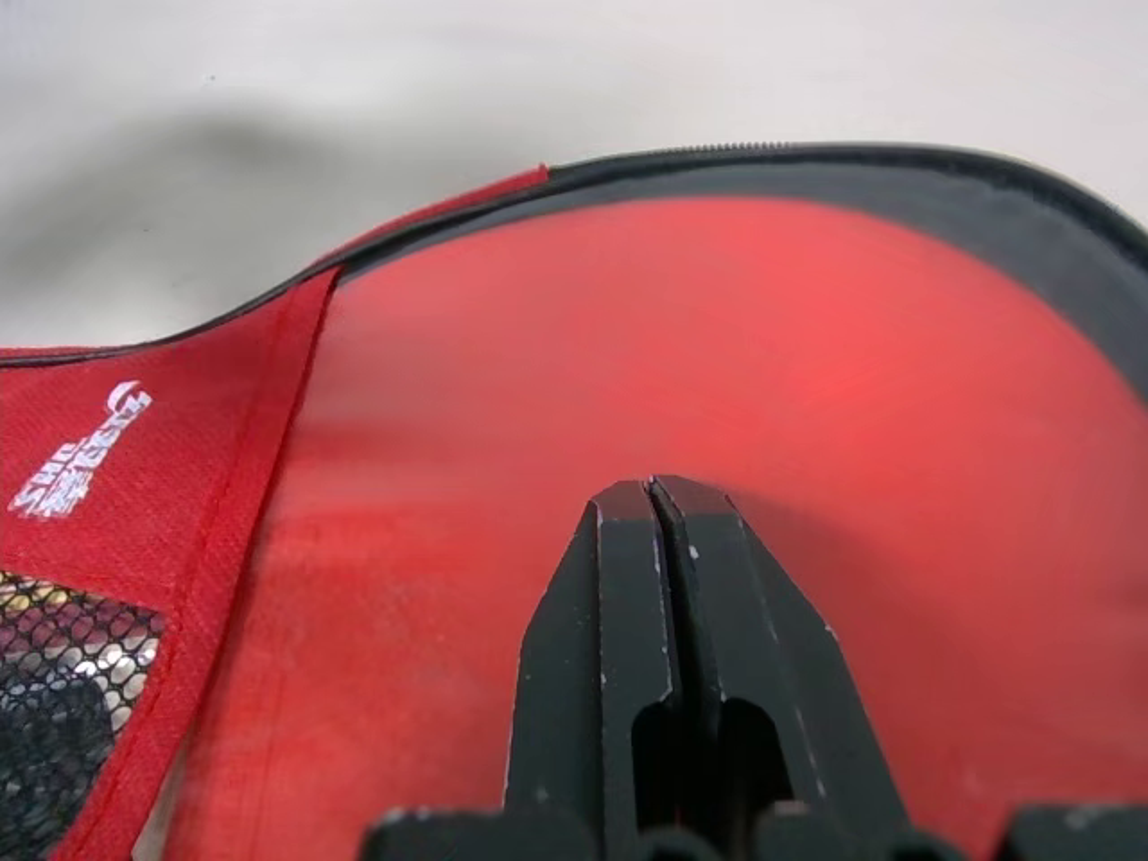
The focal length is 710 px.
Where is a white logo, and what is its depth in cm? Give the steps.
Location: (83, 451)
Edge pixels: (32, 515), (145, 393)
Size in pixels = √((145 − 32)² + (515 − 393)²) = 166 px
Real size ≈ 2.9 cm
Depth = focal length × real size / size in pixels = 710 × 2.9 / 166 = 12.4 cm
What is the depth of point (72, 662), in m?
0.108
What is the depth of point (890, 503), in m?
0.101
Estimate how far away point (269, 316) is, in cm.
14.9
